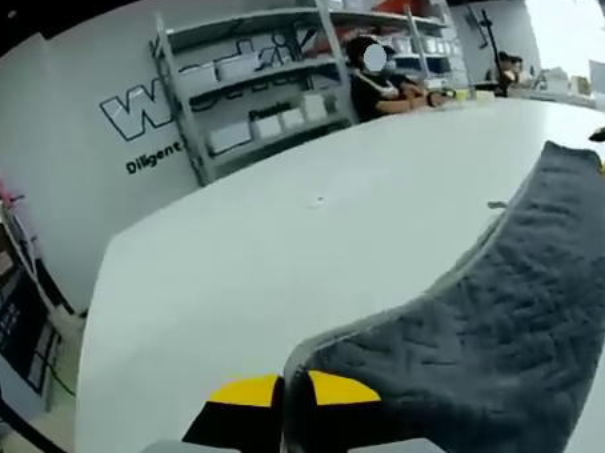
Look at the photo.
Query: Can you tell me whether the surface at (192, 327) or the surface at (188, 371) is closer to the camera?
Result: The surface at (188, 371)
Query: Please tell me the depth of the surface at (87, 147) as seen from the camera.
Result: 173.5 cm
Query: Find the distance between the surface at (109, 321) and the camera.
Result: 19.2 cm
